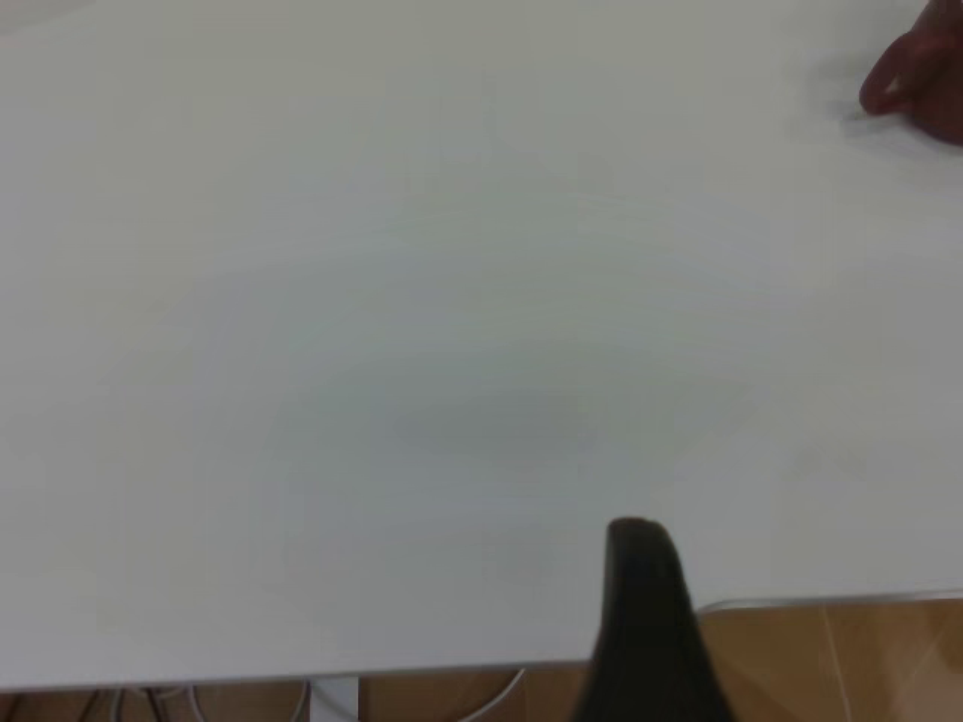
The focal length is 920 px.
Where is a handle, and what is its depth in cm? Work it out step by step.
Pixel: (918, 53)
Edge pixels: (871, 113), (934, 33)
Size in the image = √((934 − 871)² + (113 − 33)²) = 102 px
Real size ≈ 5.5 cm
Distance from the camera = focal length × real size ÷ size in the image = 920 × 5.5 ÷ 102 = 49.6 cm
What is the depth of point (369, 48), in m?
0.60
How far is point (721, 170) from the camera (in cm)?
54.9
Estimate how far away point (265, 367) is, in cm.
49.6
